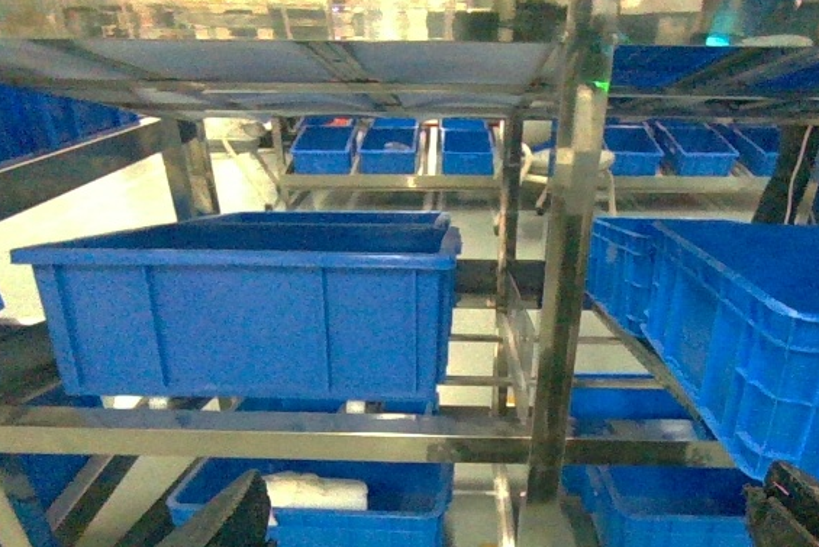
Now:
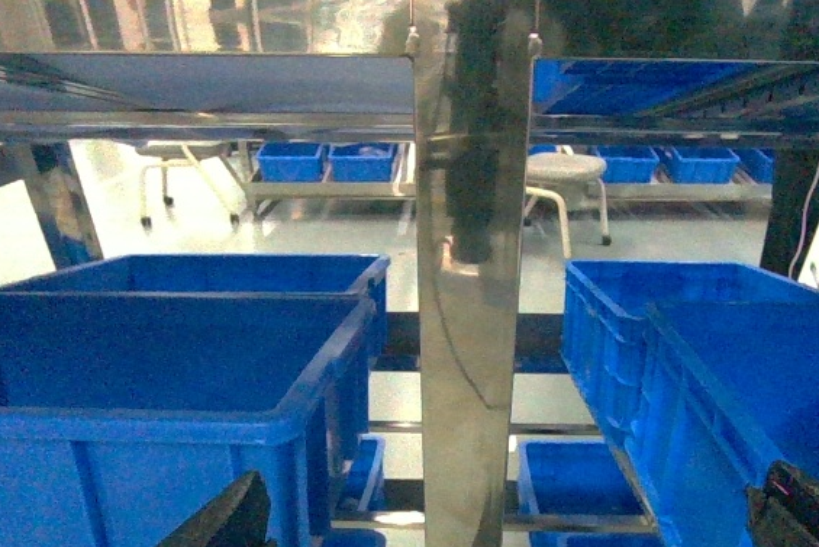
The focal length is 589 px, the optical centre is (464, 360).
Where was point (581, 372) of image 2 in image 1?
[604, 295]
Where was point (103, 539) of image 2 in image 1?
[327, 338]
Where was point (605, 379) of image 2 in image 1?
[624, 289]
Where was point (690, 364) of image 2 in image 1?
[685, 247]
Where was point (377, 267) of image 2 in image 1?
[444, 217]
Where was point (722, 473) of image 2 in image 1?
[704, 303]
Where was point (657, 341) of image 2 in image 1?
[663, 245]
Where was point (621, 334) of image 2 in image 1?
[636, 250]
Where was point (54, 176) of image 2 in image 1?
[190, 147]
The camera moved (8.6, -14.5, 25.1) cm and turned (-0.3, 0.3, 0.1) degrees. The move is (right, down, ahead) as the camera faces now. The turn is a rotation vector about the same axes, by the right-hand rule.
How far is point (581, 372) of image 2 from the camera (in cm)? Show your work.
Same point in image 1: (604, 295)
Lens distortion: small
With the camera's turn undone = (604, 295) rotated by (0.3, -0.3, -0.1) degrees = (601, 292)
Parallax in y = 292 - 372 = -80 px
Pixels from centre = 292 - 360 = -68 px
Depth = (focal length × move down - pixels from centre × move ahead) / parallax = (589 × (-14.5) - (-68) × 25.1) / (-80) = (-8540.5 - (-1706.8)) / (-80) = -6833.7 / (-80) = 85.4 cm
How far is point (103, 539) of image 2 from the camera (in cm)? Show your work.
Same point in image 1: (327, 338)
Lens distortion: small
With the camera's turn undone = (327, 338) rotated by (0.3, -0.3, -0.1) degrees = (324, 335)
Parallax in x = 324 - 103 = 221 px
Pixels from centre = 324 - 464 = -140 px
Depth = (focal length × move right - pixels from centre × move ahead) / parallax = (589 × 8.6 - (-140) × 25.1) / 221 = (5065.4 - (-3514)) / 221 = 8579.4 / 221 = 38.8 cm
